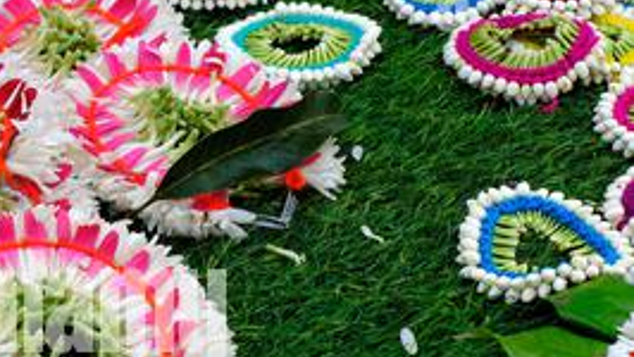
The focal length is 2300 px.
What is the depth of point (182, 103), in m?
0.683
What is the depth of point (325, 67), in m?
0.726
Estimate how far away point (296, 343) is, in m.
0.630
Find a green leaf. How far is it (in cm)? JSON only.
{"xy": [253, 148], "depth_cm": 66.6}
